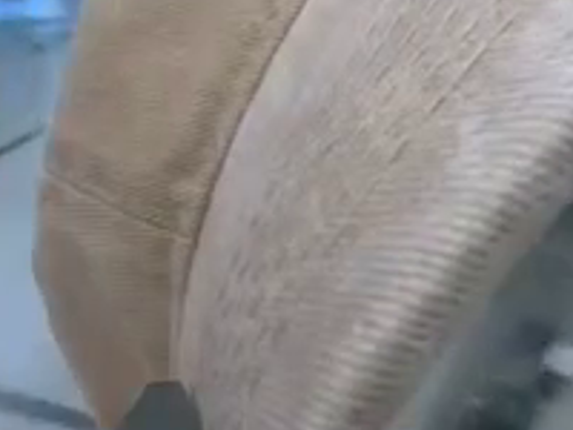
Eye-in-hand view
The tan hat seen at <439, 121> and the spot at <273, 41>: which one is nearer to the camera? The tan hat seen at <439, 121> is nearer the lens.
